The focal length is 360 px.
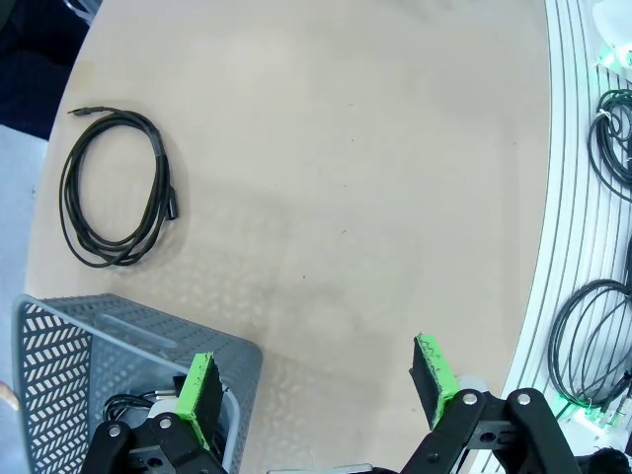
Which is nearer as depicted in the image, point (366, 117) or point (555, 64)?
point (366, 117)

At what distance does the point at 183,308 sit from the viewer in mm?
345

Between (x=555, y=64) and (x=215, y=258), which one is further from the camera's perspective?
(x=555, y=64)

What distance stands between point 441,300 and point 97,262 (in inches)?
14.72

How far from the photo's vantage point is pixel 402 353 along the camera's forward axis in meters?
0.34

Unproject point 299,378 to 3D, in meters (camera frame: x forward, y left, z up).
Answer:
(0.343, 0.023, -0.124)

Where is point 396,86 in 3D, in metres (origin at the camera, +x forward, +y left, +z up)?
(0.331, -0.075, 0.172)

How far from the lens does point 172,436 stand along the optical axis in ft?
0.28

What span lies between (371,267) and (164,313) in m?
0.22

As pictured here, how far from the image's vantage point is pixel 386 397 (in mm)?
343

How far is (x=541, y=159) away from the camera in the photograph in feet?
1.08

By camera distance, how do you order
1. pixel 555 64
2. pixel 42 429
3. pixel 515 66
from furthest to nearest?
pixel 555 64
pixel 515 66
pixel 42 429

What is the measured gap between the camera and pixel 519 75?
32.6cm

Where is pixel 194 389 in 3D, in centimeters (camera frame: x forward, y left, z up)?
(10.8, 4.3, -4.5)

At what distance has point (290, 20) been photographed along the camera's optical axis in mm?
331

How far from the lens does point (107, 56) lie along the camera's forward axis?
337mm

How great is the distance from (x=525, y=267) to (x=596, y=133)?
36.4 cm

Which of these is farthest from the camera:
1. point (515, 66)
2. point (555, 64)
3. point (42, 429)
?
point (555, 64)

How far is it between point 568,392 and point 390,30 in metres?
0.61

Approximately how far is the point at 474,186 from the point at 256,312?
0.827 ft

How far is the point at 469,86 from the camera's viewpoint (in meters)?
0.33

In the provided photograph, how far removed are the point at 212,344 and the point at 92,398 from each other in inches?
8.56

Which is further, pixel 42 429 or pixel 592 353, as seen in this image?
pixel 592 353
